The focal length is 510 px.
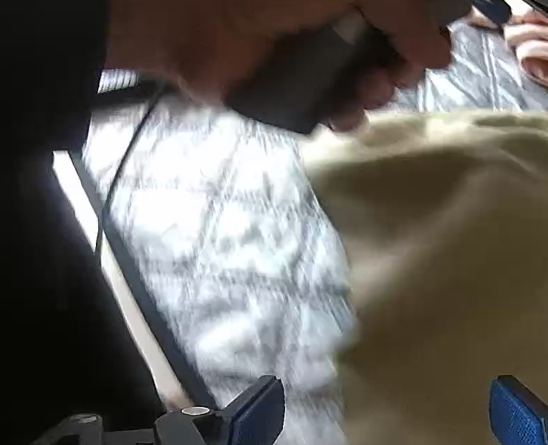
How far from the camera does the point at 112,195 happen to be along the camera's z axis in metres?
0.306

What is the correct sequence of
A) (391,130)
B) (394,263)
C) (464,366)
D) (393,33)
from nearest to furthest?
(393,33) < (464,366) < (394,263) < (391,130)

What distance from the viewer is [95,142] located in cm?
34.0

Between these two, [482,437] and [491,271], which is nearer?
[482,437]

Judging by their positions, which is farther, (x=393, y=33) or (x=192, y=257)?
(x=192, y=257)

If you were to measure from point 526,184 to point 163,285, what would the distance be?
208mm

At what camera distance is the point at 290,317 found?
24.8 cm

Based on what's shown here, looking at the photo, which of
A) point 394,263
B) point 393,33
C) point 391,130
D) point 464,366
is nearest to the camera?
point 393,33

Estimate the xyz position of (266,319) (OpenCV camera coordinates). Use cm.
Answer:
(-0.4, 4.7, 24.8)

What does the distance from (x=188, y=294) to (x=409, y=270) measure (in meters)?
0.114

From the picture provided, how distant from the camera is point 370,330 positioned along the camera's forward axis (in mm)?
239

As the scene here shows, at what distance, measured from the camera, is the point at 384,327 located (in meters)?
0.239

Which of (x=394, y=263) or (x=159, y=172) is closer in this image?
(x=394, y=263)

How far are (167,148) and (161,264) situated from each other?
90 millimetres

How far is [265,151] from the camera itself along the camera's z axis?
12.64 inches

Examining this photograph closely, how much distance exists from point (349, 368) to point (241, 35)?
15.1 centimetres

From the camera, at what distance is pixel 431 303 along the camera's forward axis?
9.58 inches

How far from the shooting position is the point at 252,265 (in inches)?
10.56

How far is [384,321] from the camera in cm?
24.1

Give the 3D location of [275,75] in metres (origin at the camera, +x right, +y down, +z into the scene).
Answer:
(-0.001, -0.058, 0.197)

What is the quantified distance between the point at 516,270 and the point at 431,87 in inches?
6.70

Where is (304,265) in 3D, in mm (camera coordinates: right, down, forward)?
(16, 22, 266)
